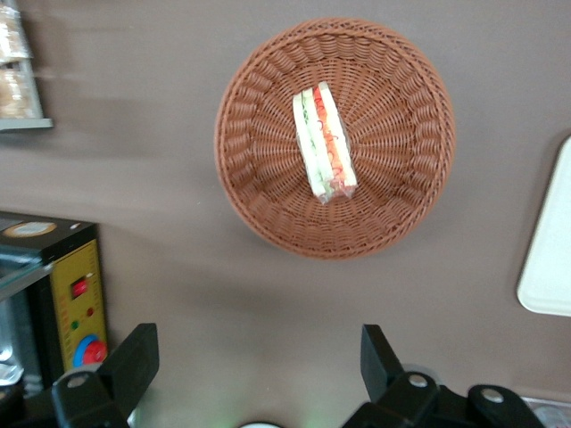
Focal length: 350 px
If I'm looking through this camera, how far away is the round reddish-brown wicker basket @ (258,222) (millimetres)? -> 470 mm
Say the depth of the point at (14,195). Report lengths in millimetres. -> 564 mm
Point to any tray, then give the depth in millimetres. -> (549,267), 492 mm
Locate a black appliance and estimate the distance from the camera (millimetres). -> (62,293), 491 mm
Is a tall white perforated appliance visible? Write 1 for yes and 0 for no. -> 0
